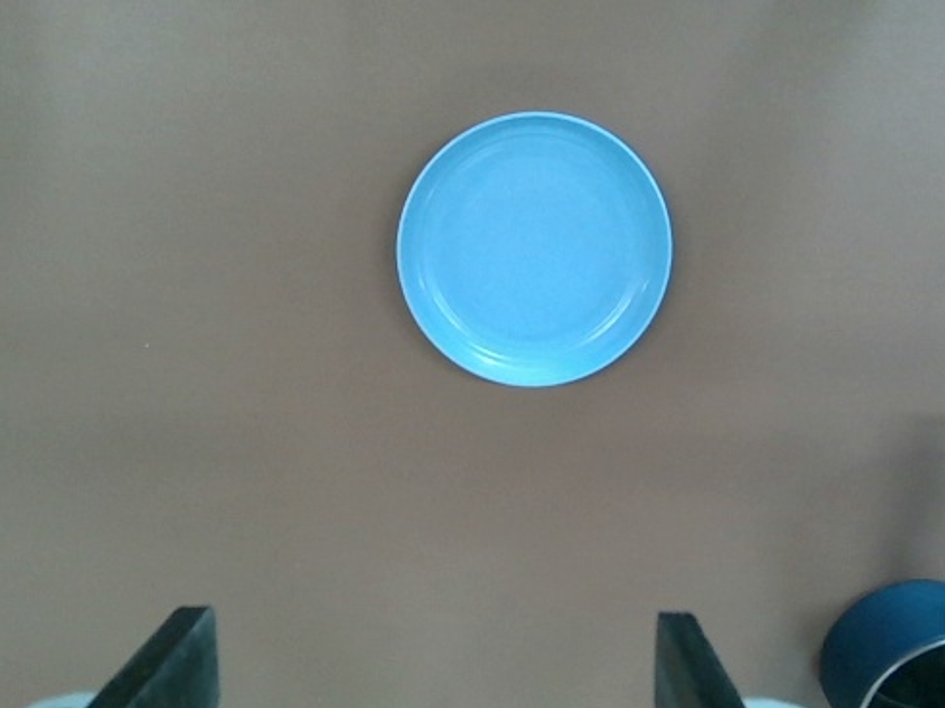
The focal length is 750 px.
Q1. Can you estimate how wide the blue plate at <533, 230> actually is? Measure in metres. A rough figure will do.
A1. 0.20 m

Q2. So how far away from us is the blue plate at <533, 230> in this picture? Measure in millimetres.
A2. 553 mm

